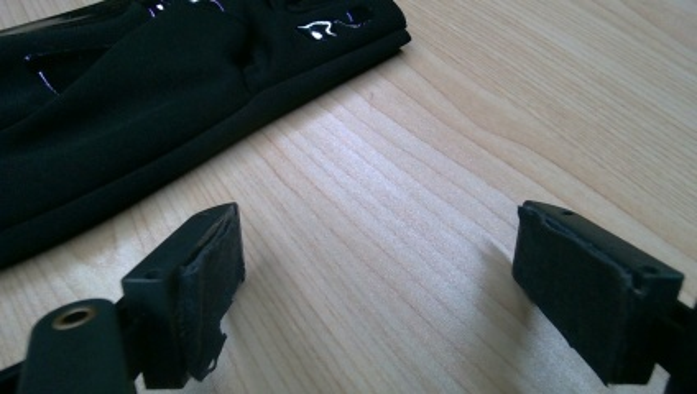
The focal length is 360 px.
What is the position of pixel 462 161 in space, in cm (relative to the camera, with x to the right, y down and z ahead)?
(3.9, -1.2, 12.3)

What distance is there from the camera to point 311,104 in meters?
0.134

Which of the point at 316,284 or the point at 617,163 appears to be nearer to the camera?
the point at 316,284

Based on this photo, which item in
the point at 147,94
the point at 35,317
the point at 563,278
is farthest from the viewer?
the point at 147,94

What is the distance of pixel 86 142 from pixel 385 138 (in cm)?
9.5

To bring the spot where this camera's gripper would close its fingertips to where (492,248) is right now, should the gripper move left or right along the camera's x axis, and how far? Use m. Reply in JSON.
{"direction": "right", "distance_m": 0.035}

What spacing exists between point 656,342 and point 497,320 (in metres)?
0.042

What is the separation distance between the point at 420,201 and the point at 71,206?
0.106 meters

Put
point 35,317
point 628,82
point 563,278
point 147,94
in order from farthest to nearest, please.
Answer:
point 628,82
point 147,94
point 35,317
point 563,278

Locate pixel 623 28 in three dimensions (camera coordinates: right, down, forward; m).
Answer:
(0.123, -0.075, 0.159)

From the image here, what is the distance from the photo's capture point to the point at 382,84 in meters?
0.139

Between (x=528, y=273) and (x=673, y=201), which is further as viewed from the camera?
(x=673, y=201)

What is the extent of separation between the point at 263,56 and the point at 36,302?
103 millimetres

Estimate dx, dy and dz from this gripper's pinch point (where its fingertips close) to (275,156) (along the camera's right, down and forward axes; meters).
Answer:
(-0.034, -0.020, 0.010)

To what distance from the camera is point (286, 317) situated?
0.097m

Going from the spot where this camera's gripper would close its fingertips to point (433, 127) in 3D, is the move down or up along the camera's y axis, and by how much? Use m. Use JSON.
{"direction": "up", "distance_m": 0.032}

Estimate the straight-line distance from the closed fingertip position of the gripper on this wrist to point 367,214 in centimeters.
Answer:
0.3

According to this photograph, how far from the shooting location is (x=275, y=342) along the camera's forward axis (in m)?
0.094

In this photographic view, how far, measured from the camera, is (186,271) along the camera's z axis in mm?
61

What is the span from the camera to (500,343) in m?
0.095

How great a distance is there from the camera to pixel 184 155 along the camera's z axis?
11.6 centimetres

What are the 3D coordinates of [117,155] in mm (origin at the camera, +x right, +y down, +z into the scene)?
(-71, -13, 109)

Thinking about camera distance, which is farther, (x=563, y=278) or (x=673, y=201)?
(x=673, y=201)

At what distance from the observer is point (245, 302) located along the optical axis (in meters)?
0.099

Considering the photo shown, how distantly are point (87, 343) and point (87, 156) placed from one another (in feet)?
0.256

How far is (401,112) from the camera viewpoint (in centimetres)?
13.3

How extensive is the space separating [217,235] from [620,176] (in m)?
0.130
